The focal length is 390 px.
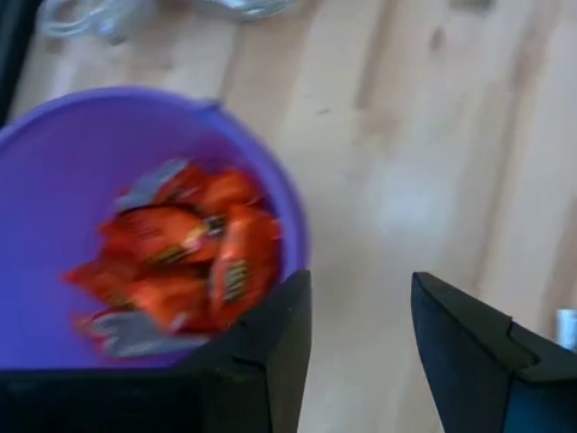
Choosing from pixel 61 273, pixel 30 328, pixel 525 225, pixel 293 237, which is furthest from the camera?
pixel 525 225

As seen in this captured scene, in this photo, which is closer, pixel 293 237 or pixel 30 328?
pixel 293 237

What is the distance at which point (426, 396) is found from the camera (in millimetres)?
271

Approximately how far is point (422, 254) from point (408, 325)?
52mm

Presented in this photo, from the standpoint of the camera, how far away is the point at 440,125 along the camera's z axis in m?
0.277

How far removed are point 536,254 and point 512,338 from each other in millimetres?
252

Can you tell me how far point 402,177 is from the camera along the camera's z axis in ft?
0.910

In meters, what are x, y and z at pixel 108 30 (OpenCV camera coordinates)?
(-0.126, -0.132, 0.289)

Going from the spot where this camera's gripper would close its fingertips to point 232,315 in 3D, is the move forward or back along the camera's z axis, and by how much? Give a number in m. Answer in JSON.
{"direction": "forward", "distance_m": 0.112}

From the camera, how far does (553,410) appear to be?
0.046m

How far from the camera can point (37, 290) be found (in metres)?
0.210

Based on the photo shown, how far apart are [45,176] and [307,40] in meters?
0.190

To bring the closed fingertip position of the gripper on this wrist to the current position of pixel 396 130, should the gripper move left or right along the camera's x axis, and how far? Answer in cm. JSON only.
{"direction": "right", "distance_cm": 5.7}

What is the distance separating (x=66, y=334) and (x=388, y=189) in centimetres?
21.4

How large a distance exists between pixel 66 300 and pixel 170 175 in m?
0.088

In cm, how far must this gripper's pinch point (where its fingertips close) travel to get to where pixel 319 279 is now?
17.2

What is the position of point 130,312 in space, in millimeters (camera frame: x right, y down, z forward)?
(-88, 54, 227)

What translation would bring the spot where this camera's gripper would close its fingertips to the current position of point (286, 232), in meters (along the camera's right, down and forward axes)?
(-0.022, -0.013, 0.057)

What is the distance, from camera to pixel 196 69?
287 mm

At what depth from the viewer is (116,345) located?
213mm

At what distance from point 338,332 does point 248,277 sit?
99 mm

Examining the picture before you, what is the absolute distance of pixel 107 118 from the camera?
0.610 ft

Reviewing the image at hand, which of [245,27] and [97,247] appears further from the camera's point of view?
[245,27]

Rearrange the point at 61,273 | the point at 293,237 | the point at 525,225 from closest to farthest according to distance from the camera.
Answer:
1. the point at 293,237
2. the point at 61,273
3. the point at 525,225

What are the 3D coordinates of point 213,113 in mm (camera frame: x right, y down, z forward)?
(-31, -44, 169)

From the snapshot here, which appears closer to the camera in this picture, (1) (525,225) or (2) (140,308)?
(2) (140,308)

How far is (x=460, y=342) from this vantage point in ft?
0.236
